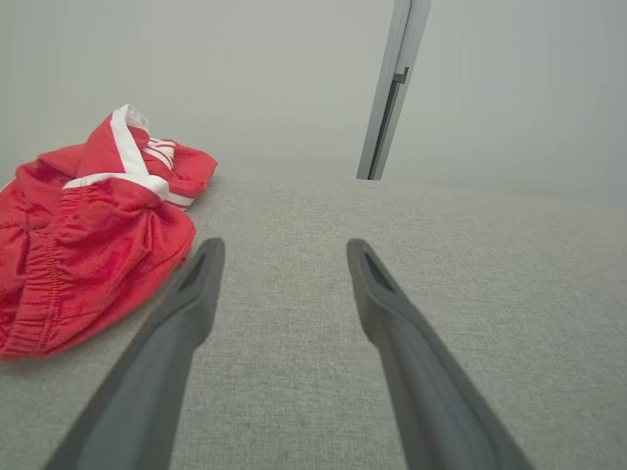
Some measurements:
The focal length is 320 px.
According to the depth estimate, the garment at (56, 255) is 17.7 cm from the camera.
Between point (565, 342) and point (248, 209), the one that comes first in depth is point (565, 342).
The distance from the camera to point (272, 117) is 69.6 cm.
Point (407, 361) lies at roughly 6.7 cm from the camera.
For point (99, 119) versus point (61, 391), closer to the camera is point (61, 391).
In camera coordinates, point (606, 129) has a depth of 74.4 cm.
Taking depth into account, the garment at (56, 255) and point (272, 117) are 58.9 cm apart.
